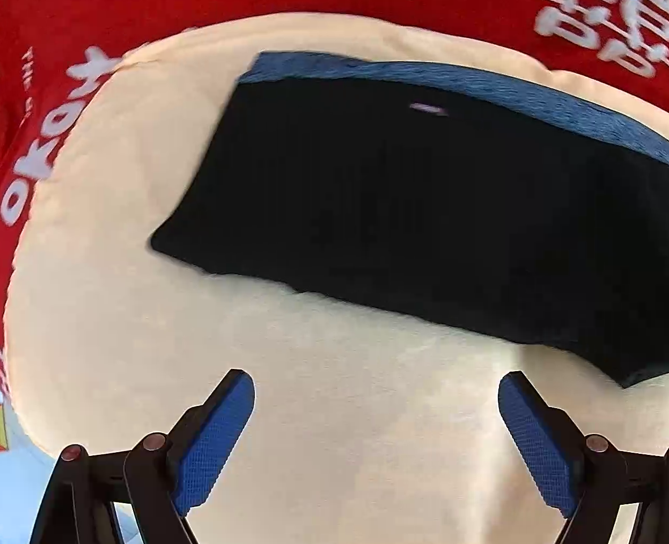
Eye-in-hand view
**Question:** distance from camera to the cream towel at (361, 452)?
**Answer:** That's 16.6cm.

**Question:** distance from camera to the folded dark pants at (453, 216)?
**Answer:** That's 17.8cm.

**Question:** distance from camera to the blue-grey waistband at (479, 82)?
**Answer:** That's 19.3cm.

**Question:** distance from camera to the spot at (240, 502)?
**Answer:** That's 16.8cm.

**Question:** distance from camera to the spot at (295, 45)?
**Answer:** That's 26.6cm.

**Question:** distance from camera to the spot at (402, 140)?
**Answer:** That's 19.2cm.

